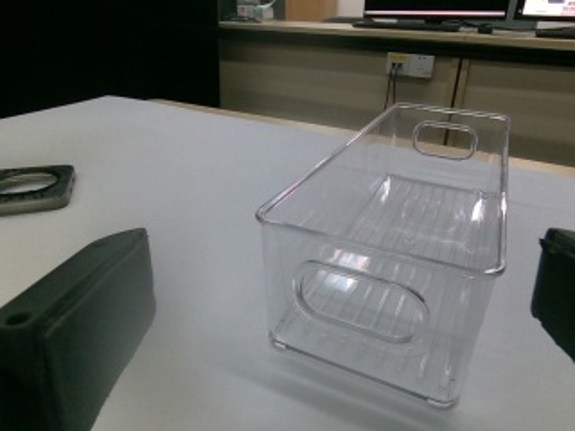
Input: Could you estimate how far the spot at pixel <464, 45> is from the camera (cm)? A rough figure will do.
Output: About 109 centimetres.
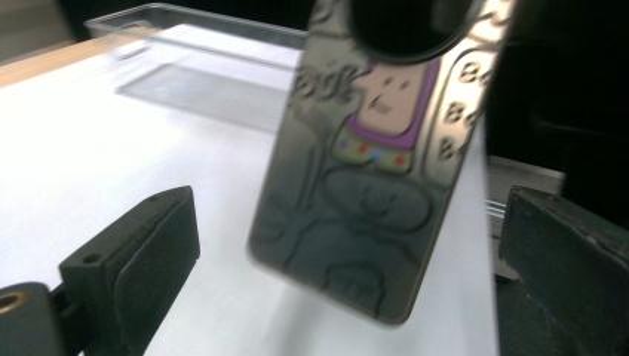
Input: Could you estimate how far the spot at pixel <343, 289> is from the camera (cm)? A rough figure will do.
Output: About 14 centimetres.
